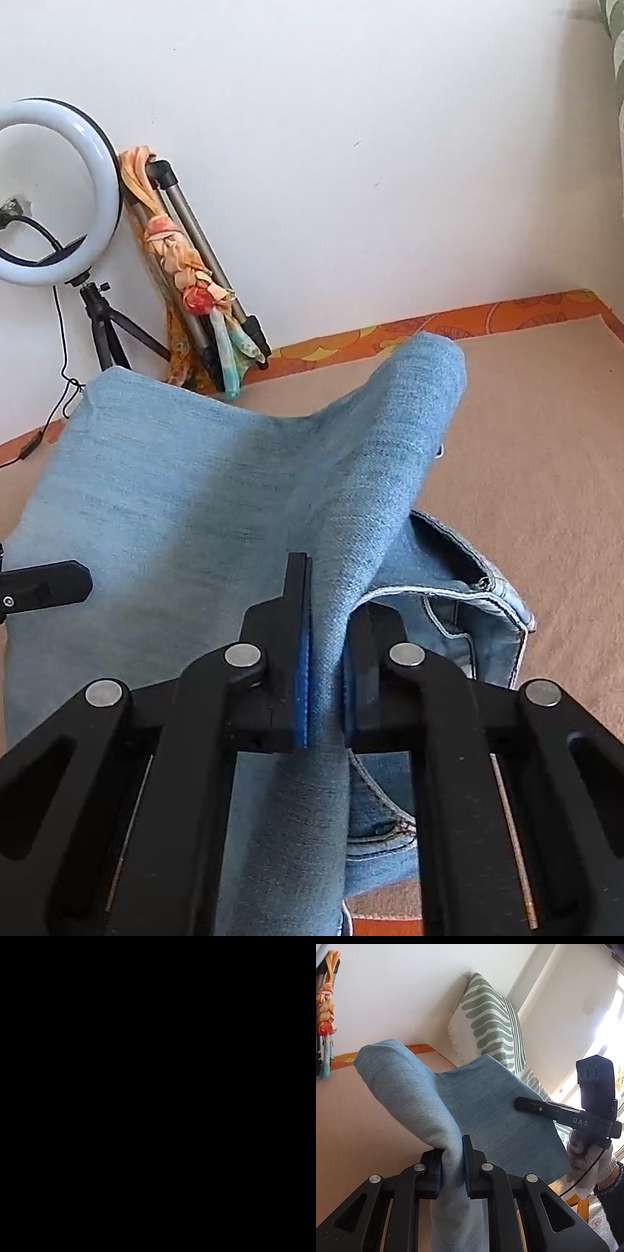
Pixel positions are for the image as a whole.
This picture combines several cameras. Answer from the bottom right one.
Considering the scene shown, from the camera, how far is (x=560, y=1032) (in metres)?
1.016

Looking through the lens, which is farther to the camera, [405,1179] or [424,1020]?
[424,1020]

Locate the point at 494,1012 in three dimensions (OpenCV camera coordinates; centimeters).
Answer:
(10.5, -33.7, 50.8)

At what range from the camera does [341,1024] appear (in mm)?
233

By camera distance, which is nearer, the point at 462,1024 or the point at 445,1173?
the point at 445,1173

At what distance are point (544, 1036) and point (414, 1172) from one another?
4.527 ft

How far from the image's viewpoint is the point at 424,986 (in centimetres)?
36.2

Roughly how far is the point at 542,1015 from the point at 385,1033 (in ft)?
4.095

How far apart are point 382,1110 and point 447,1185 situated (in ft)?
0.797

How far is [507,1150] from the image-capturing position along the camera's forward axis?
0.522 ft

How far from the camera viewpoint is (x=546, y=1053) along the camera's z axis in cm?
115.4

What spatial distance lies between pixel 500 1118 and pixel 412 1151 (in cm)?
16.7

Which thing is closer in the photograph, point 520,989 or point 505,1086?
point 505,1086

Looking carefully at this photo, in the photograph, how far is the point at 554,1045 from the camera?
42.56 inches

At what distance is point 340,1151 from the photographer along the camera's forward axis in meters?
0.156

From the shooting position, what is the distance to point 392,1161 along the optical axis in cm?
20.0

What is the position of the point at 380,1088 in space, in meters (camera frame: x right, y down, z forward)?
(-0.057, -0.007, 0.081)
